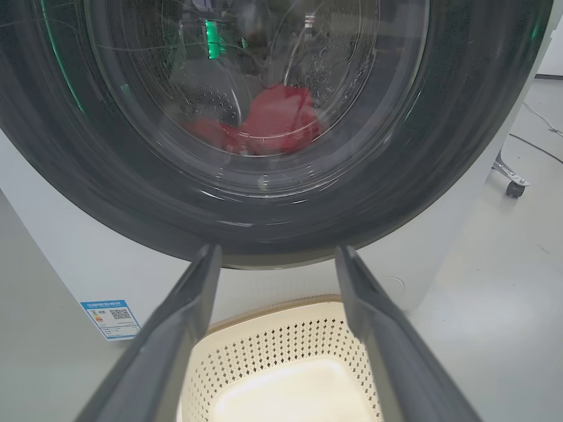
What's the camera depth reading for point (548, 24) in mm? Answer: 212 millimetres
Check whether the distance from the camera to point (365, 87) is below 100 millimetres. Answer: No
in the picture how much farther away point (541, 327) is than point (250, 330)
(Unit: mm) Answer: 133 millimetres
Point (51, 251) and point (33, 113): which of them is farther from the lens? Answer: Point (51, 251)
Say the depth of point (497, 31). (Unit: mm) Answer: 224 millimetres
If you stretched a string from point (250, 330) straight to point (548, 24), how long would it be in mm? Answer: 450 millimetres
